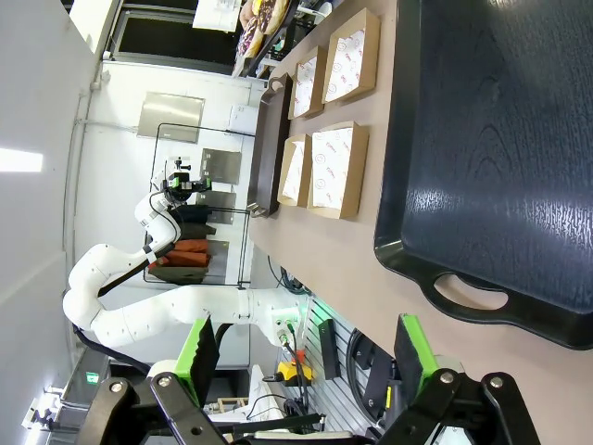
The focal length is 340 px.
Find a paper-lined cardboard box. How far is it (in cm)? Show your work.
Location: (289, 183)
Edges: (292, 206), (299, 135)
Apparent span = √((299 - 292)² + (206 - 135)²) = 71 px
Actual span ≈ 15.3 cm
Distance from the camera = focal length · actual span / apparent span = 340 · 15.3 / 71 = 73.3 cm
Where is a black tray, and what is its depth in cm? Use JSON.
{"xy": [486, 197], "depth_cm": 26.7}
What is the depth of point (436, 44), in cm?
32.7
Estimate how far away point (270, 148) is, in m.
0.981
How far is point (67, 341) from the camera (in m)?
3.210
